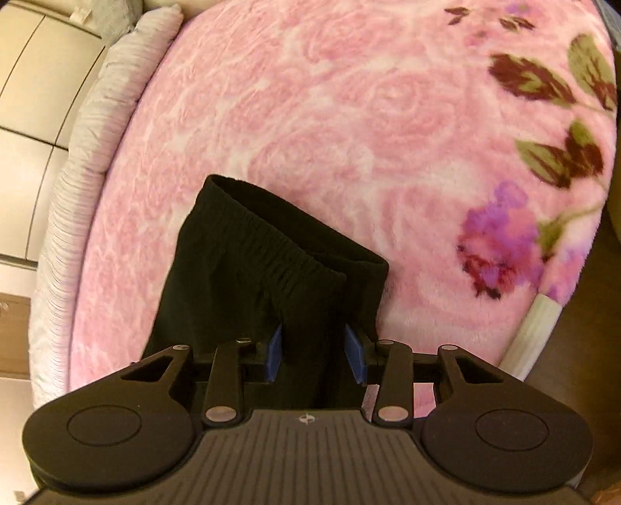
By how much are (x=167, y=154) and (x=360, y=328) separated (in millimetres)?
407

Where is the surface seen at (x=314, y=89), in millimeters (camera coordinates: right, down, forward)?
(7, -150, 217)

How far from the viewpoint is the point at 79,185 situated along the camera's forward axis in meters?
0.597

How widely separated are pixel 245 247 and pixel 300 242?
0.120ft

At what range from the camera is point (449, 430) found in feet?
0.161

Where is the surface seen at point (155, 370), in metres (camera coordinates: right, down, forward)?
(-0.048, 0.033, 0.079)

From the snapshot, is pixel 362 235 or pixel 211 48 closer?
pixel 362 235

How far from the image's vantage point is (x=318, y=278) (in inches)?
5.20

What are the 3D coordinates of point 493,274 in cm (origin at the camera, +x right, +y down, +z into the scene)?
(9.1, 0.4, 12.2)

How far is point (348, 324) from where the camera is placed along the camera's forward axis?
128 millimetres

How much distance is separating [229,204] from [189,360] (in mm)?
98

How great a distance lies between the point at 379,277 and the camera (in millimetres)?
145

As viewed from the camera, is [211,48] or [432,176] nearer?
[432,176]

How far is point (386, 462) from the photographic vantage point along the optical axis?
43 millimetres

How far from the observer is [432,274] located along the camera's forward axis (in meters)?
0.142

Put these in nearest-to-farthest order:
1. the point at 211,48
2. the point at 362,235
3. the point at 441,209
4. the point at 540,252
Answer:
the point at 540,252 < the point at 441,209 < the point at 362,235 < the point at 211,48

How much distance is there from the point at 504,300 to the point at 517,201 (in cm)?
5.0

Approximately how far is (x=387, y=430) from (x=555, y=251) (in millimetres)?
122

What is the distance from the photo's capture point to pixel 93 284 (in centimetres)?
54.7

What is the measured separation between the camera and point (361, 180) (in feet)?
0.578

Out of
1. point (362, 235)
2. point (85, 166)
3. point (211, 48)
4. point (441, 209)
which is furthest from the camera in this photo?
point (85, 166)

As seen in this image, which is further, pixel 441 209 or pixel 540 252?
pixel 441 209

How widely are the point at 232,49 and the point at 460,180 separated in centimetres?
39.3
